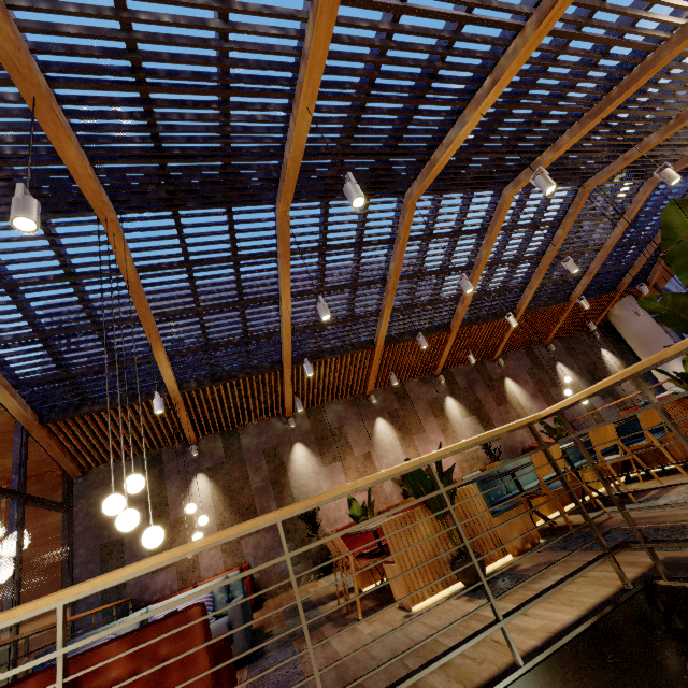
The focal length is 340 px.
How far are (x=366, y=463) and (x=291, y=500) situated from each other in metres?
2.33

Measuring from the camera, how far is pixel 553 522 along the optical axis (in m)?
4.34

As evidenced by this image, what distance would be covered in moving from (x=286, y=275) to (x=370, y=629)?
18.8ft

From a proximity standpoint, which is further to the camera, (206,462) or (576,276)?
(576,276)

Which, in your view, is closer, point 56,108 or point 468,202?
point 56,108

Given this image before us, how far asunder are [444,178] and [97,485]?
10755mm

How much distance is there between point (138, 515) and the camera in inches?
128

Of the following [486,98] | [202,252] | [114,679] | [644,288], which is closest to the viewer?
[114,679]

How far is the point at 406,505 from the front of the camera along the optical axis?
206 centimetres

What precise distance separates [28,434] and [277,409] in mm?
5563

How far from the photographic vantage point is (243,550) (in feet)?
27.6

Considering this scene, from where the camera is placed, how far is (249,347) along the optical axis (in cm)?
826

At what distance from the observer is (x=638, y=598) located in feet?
6.68

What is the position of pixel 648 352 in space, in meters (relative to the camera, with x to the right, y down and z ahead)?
(11.96, 0.32, 13.50)

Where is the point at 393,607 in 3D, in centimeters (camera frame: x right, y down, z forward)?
(53, 280, 365)

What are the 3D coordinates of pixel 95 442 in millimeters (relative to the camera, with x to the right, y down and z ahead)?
(-5867, 2319, 8109)

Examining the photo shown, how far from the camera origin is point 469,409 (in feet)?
38.6

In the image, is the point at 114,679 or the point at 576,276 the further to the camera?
the point at 576,276

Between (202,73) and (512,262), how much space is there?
29.3 ft

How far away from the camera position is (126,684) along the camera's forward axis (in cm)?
153

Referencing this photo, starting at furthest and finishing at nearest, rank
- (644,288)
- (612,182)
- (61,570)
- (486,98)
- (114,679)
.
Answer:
(644,288) > (612,182) > (61,570) > (486,98) > (114,679)

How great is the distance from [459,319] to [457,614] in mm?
8584

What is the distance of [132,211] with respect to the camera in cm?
536
